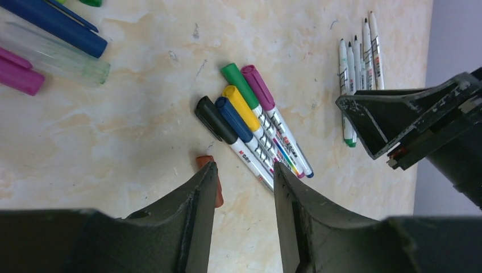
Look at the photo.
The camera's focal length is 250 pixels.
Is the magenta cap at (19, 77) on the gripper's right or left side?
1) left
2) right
1

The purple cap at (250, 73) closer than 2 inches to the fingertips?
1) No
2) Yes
1

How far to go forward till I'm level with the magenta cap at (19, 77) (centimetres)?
0.6 centimetres

